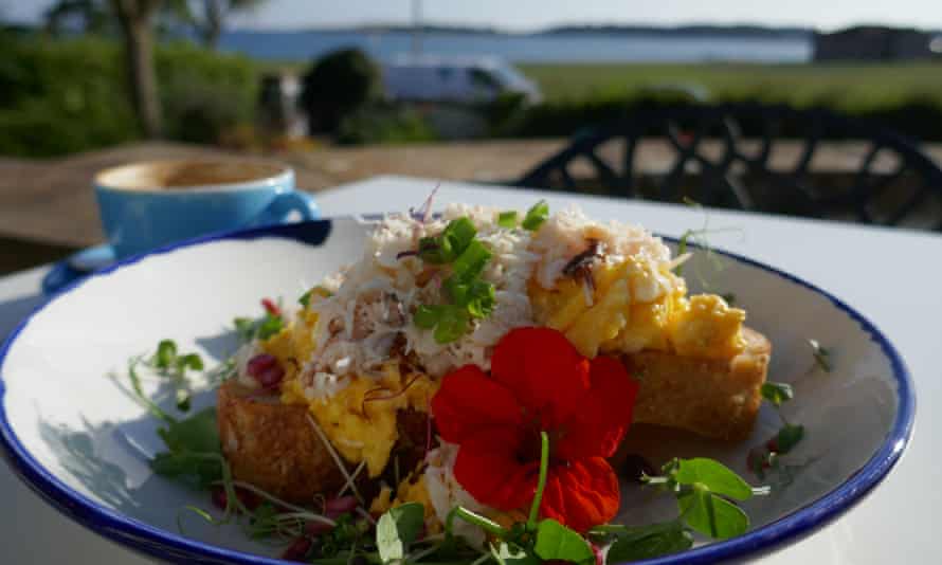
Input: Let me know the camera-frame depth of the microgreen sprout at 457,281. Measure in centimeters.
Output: It's about 36.0 cm away.
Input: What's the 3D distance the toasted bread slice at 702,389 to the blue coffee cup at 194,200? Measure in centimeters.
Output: Looks like 24.1 cm.
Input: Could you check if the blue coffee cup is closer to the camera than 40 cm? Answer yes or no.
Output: no
